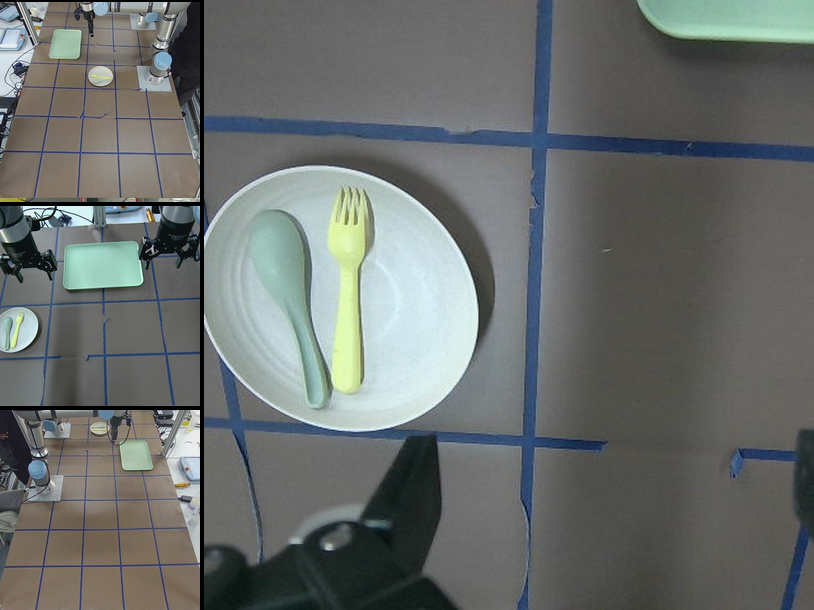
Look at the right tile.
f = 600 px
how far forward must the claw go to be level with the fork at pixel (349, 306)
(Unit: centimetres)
27cm
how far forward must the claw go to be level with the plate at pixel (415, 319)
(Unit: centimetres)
28cm
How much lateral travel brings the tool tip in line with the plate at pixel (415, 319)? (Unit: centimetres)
Left 14cm
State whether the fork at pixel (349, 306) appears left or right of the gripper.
Left
